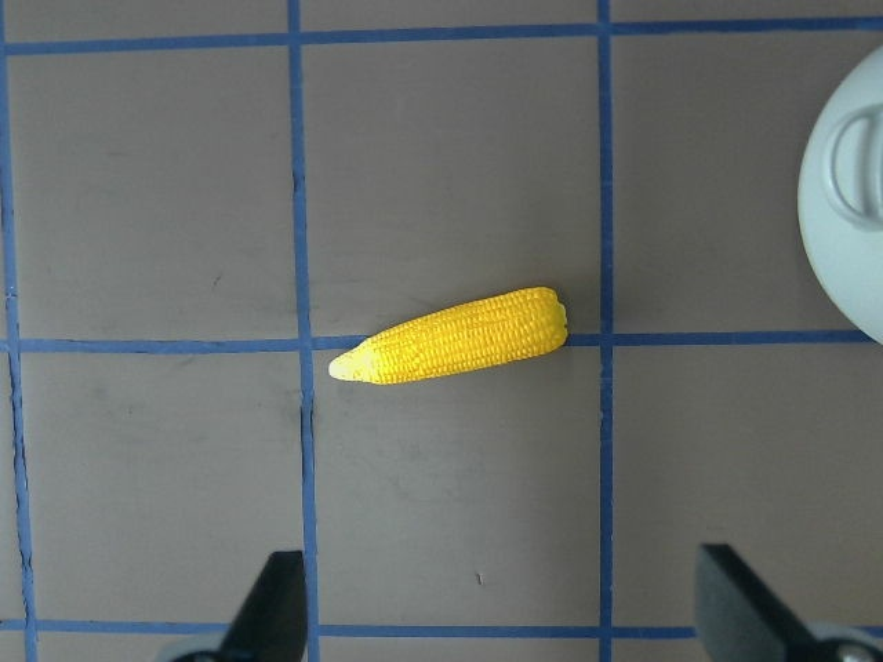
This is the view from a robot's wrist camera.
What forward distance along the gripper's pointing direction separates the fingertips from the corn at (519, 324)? The corn at (519, 324): 30.5 cm.
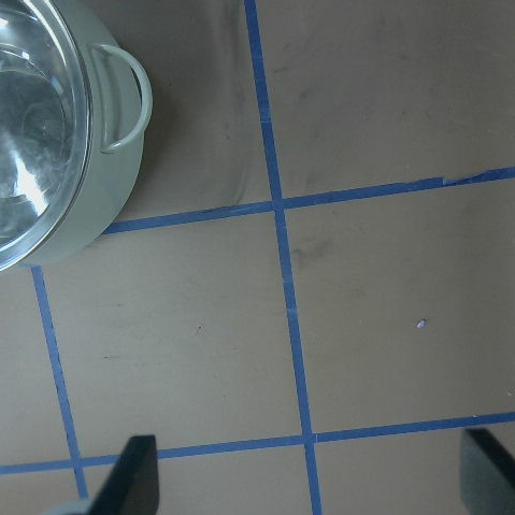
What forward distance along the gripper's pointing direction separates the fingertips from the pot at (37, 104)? The pot at (37, 104): 26.6 cm.
